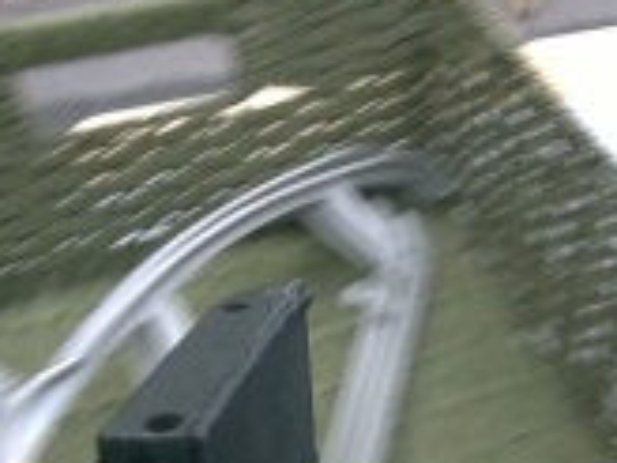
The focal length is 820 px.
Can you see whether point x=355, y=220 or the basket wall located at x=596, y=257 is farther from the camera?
Point x=355, y=220.
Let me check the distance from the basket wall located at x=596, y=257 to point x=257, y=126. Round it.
About 17 cm.
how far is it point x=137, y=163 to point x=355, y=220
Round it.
About 9 cm.
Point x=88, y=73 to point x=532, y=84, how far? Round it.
About 161 cm.
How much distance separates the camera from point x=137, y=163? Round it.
About 37 cm.
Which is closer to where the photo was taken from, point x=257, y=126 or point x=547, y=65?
Point x=257, y=126.
